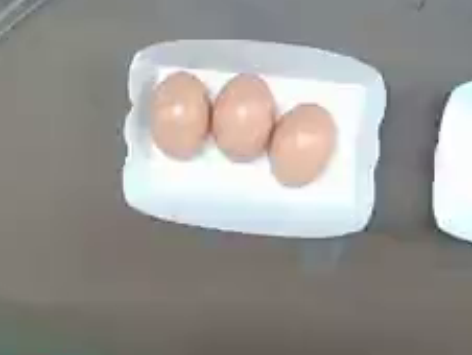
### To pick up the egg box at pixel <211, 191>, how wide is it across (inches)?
6.8 inches

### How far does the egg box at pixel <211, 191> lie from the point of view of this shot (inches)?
22.0 inches

